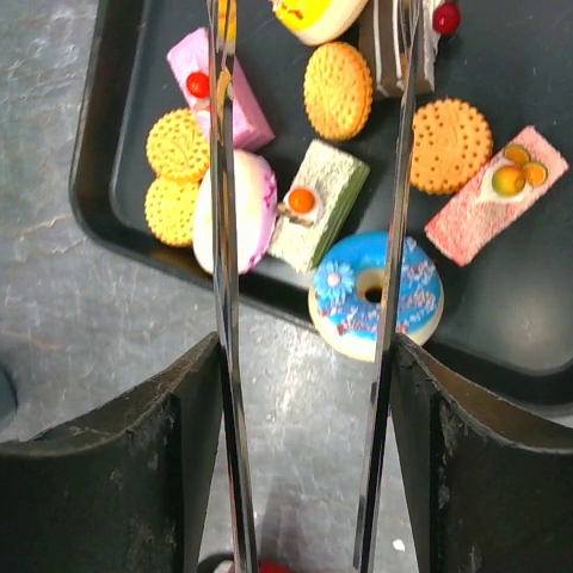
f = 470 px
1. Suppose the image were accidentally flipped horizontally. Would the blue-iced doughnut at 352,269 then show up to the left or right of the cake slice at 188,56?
left
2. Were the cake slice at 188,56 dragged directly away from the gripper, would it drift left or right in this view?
left
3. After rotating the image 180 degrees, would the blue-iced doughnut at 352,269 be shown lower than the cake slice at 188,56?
no
